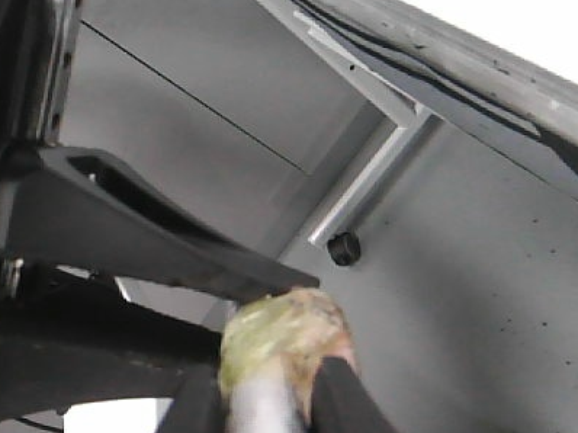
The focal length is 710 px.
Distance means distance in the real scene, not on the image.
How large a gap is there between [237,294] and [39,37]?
78 mm

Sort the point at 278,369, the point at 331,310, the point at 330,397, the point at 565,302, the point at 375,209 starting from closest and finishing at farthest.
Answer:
the point at 330,397
the point at 278,369
the point at 331,310
the point at 565,302
the point at 375,209

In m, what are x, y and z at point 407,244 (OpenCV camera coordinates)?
(0.218, 0.052, 1.323)

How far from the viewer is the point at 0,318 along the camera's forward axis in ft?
0.529

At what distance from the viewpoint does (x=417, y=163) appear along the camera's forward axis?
137.3 cm

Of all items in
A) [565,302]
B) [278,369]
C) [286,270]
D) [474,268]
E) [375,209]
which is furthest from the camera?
[375,209]

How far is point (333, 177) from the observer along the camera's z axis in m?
1.406

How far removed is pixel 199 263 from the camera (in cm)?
15.8

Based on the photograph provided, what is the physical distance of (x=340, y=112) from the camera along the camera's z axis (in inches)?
51.46

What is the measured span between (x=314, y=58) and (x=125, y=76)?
32.3cm

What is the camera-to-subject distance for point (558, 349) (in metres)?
1.084

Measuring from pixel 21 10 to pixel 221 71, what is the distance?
3.245ft

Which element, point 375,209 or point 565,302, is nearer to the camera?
point 565,302

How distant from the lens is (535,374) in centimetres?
109.1

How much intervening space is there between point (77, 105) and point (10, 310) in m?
0.948

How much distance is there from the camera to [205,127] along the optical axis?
1187 mm

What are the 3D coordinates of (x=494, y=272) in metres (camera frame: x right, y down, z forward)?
(0.341, 0.093, 1.199)

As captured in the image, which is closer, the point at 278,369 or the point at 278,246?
the point at 278,369

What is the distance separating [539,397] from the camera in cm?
107.3

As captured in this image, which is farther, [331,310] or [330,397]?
[331,310]

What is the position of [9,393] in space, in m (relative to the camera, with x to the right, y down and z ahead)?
(-0.066, 0.042, 0.166)

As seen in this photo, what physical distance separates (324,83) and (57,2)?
110.0cm
